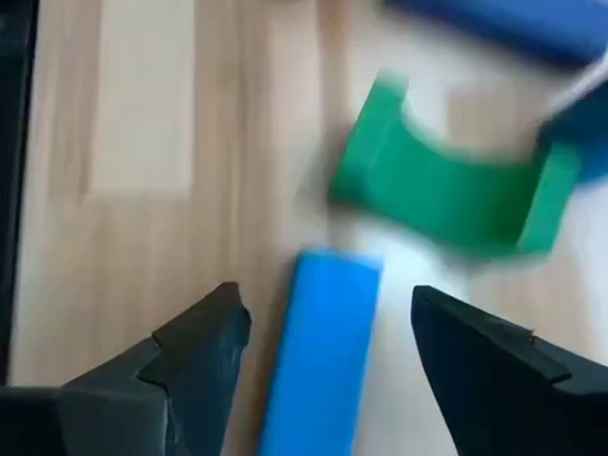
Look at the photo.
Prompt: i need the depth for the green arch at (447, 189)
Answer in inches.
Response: The green arch at (447, 189) sits about 5.0 inches away.

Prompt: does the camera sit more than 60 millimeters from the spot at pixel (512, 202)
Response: yep

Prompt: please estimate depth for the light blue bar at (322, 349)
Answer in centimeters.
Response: 11.8 centimeters from the camera.

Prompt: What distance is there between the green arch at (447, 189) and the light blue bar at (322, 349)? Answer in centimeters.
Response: Roughly 6.1 centimeters in a straight line.

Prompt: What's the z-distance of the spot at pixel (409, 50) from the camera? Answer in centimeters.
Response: Around 14.8 centimeters.

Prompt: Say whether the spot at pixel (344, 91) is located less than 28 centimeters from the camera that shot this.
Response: yep

